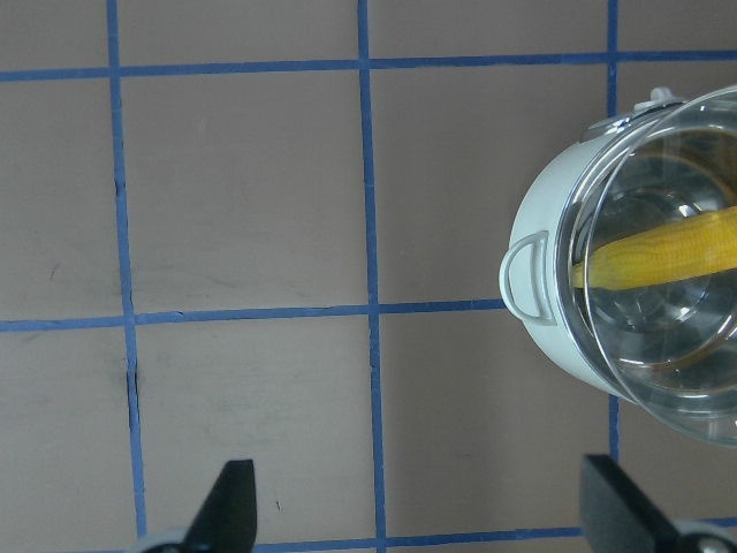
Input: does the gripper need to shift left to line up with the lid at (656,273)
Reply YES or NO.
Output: NO.
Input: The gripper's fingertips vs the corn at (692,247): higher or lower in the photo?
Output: Lower.
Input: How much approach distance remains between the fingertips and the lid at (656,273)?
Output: 28.1cm.
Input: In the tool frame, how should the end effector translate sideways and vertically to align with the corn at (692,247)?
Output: Right by 24.9cm and up by 5.4cm.
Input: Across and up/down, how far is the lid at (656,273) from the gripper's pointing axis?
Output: Right by 22.2cm and up by 3.2cm.
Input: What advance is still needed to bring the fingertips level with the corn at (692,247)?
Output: 27.9cm.
